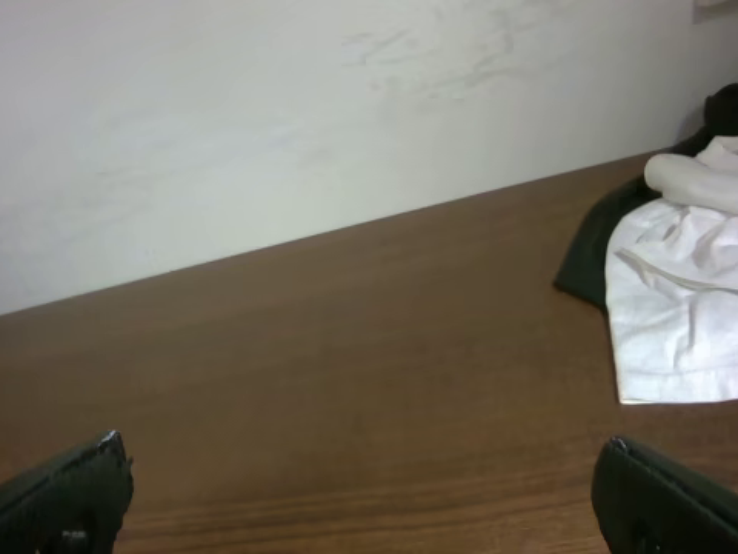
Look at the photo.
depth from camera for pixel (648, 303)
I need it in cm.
I'd estimate 34.8 cm.
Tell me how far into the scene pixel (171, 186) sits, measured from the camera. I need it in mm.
610 mm from the camera.
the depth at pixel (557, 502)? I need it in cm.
Around 25.5 cm.
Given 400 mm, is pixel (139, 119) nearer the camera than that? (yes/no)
No.
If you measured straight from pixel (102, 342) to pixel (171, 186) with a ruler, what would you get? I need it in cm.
Roughly 20.1 cm.
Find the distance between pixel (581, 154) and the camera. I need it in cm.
Approximately 59.0 cm.
